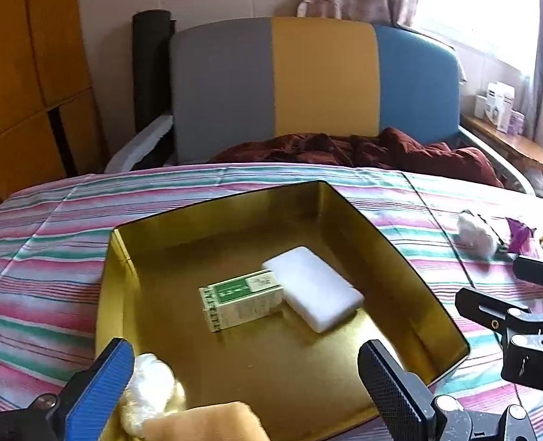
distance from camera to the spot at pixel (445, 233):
38 centimetres
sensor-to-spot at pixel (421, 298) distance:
23 centimetres
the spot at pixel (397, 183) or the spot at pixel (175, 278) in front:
the spot at pixel (175, 278)
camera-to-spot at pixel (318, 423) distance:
18 centimetres
